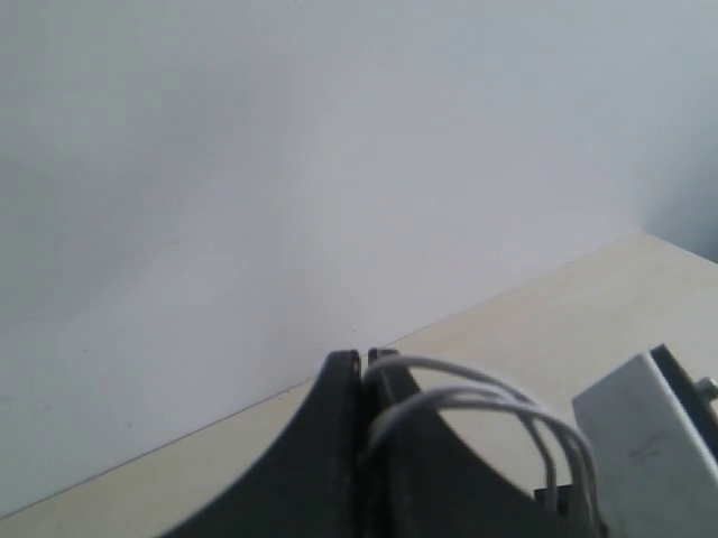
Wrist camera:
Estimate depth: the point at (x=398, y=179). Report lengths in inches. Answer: roughly 22.7 in
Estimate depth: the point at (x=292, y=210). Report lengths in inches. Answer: roughly 20.6 in
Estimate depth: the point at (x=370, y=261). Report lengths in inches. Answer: roughly 24.0 in
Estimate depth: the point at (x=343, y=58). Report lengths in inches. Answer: roughly 18.7 in
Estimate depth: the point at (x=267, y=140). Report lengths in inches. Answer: roughly 18.6 in
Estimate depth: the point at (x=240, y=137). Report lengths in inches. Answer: roughly 18.1 in
